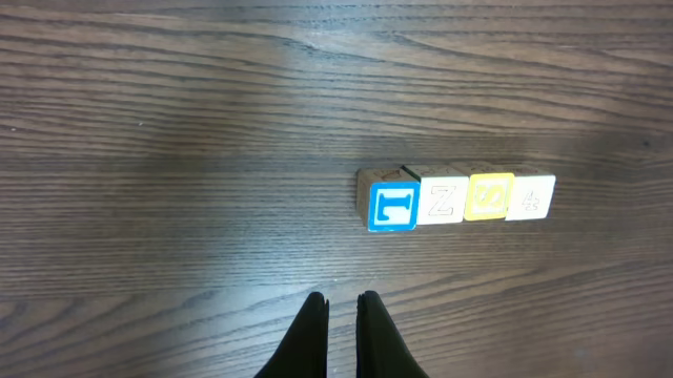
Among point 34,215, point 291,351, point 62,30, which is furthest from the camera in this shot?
point 34,215

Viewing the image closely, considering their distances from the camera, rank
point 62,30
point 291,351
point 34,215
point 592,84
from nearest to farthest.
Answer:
point 291,351 → point 62,30 → point 34,215 → point 592,84

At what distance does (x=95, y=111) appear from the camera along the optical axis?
0.181 metres

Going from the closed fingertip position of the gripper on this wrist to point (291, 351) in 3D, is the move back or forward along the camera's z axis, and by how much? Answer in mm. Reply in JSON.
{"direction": "back", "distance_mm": 32}

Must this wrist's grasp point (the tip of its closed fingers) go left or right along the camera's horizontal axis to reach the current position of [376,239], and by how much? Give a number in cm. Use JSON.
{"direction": "right", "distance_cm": 2.8}

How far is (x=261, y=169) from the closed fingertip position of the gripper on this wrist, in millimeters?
129

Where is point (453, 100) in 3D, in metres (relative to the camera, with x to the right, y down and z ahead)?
(0.073, -0.057, 0.215)

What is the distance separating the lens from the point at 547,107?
0.749 ft

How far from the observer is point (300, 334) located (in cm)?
7.0

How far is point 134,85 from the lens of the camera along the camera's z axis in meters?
0.180

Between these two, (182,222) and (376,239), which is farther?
(376,239)

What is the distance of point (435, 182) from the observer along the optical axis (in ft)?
0.648

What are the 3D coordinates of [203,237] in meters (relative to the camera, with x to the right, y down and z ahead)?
(-0.084, 0.030, 0.214)

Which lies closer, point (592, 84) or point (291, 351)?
point (291, 351)

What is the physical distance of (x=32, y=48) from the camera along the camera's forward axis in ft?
0.549

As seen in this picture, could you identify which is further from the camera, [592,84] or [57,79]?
[592,84]

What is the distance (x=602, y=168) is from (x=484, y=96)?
11.9cm

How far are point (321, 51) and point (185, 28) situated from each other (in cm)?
7.2

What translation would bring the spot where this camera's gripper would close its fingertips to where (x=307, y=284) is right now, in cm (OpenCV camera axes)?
(-2.0, 3.2, 14.4)

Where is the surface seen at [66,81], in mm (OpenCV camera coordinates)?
(-140, -56, 174)

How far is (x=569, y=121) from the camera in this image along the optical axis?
0.771ft

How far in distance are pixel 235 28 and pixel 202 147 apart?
68 millimetres

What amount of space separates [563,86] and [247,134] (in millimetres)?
208

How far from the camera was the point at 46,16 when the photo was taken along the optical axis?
16.4 centimetres

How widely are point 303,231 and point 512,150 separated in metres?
0.153

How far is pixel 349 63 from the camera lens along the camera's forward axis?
19.6cm

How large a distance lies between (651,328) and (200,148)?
42.8 centimetres
